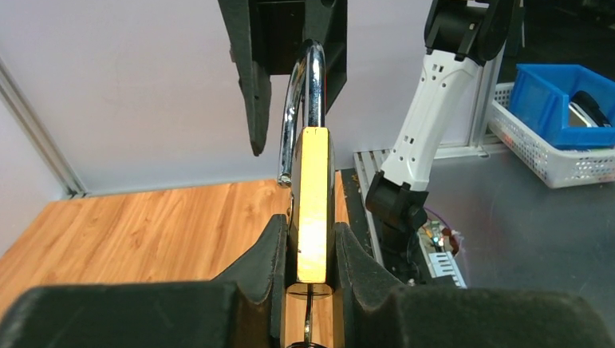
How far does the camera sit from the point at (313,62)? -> 0.142 m
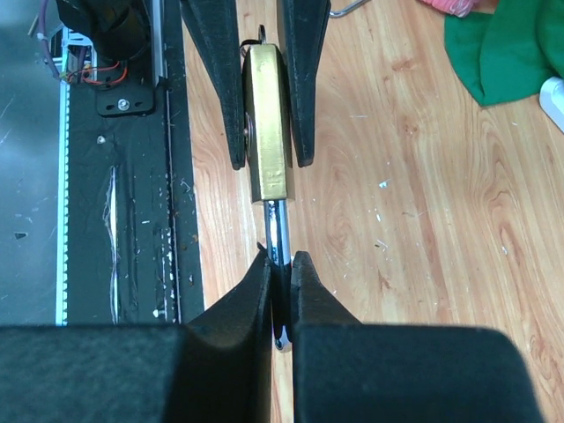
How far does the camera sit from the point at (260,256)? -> 0.134 m
